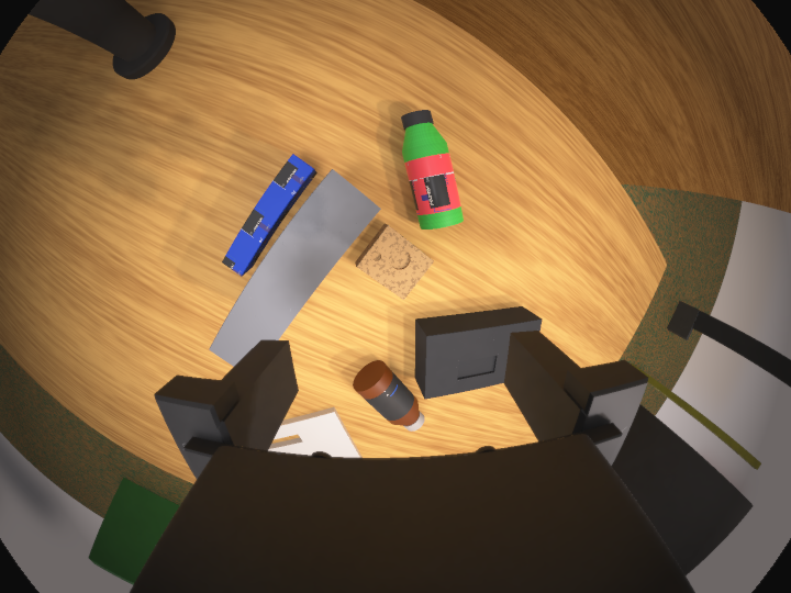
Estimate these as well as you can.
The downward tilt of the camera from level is 68 deg.
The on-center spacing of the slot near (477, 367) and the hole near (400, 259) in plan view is 15.6 centimetres.
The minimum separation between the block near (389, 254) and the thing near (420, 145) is 1.7 centimetres.
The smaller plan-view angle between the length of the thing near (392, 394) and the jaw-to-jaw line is 58 deg.
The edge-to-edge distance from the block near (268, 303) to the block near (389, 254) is 2.9 centimetres.
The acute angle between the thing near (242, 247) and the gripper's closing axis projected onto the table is 49 deg.
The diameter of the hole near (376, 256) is 1.0 centimetres.
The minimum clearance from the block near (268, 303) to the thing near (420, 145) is 4.8 centimetres.
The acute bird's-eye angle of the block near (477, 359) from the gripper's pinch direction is 1 deg.
